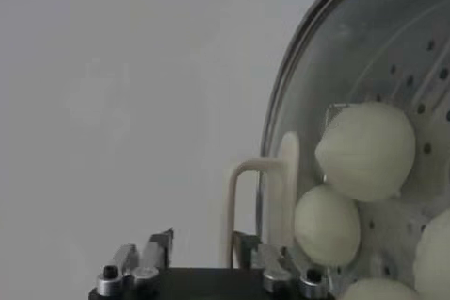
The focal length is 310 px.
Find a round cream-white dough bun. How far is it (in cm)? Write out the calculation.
Pixel: (366, 146)
Edges: (345, 194), (389, 105)
Size in pixels = √((389 − 345)² + (194 − 105)²) = 99 px
Physical size ≈ 7.2 cm
Distance from the camera = focal length × physical size / size in pixels = 310 × 7.2 / 99 = 22.5 cm
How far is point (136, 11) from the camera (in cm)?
47.4
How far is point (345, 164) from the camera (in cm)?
22.5
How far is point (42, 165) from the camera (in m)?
0.494
